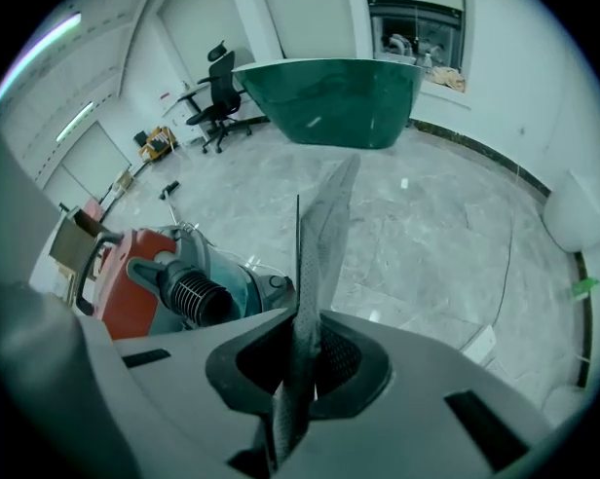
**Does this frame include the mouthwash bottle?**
Nope

**At which pixel can you see the floor, and how far away, in mm? It may not be in the frame, in which case answer "not visible".**
(427, 231), 482 mm

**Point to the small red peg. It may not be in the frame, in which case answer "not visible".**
not visible

**What's the z-distance of the surface at (285, 207) from the camera? Measure in mm.**
Roughly 690 mm

